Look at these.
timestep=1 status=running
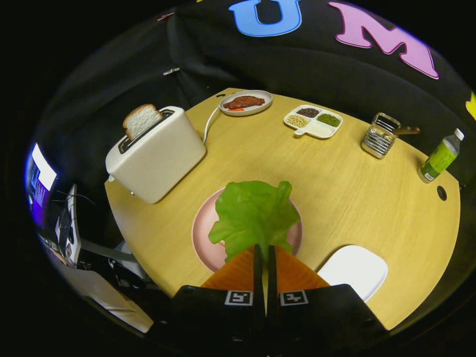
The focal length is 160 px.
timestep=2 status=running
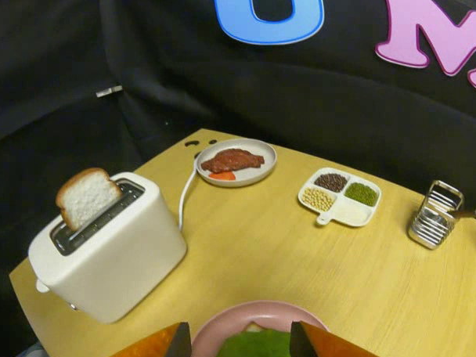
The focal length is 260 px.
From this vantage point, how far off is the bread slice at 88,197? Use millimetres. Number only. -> 311
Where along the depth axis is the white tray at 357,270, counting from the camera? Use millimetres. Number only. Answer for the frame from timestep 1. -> 180
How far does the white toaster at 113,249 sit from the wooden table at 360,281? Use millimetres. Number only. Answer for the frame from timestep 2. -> 375
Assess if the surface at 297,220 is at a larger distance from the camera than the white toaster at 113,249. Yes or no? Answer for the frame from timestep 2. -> Yes
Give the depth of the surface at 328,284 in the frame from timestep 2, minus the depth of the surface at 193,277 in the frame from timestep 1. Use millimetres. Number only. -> 100
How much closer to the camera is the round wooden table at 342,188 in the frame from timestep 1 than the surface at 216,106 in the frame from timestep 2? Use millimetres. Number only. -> 540
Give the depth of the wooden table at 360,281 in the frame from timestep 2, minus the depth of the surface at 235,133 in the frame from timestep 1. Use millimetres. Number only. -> -132
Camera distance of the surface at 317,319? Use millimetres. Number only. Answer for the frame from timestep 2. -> 286
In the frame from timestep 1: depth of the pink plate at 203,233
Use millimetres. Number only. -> 275
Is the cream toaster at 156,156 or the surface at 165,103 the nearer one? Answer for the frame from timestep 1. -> cream toaster at 156,156
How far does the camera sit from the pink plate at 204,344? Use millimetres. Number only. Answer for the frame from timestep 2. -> 269
